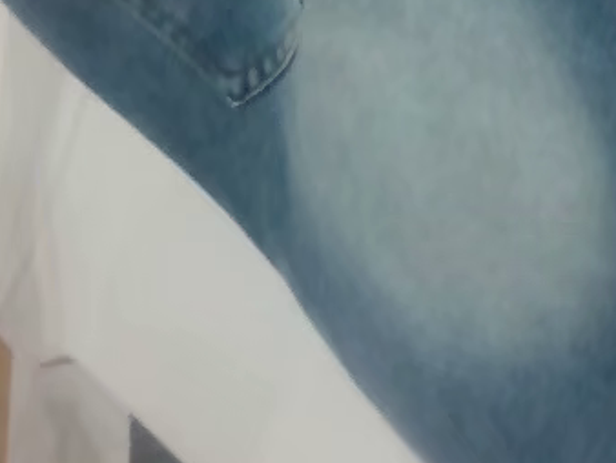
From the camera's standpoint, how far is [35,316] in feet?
1.730

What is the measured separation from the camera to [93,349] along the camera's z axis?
1.555ft

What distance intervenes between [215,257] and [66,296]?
0.434 ft

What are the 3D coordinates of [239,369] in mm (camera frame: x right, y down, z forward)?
(-23, 46, 377)

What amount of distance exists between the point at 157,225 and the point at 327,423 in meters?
0.122

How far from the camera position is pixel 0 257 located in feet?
1.841

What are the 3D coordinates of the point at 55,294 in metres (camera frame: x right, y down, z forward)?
(-0.112, 0.028, 0.506)

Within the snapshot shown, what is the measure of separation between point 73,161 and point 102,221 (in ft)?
0.124

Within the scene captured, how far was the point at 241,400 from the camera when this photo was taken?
14.84 inches

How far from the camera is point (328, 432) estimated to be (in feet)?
1.101

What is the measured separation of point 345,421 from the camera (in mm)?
329

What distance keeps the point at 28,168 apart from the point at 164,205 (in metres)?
0.134

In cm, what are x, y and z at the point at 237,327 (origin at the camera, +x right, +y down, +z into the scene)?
(-2.3, 3.2, 37.7)

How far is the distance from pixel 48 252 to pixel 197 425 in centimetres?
14.6

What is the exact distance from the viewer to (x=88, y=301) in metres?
0.477

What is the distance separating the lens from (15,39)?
0.532m

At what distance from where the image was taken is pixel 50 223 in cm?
50.8
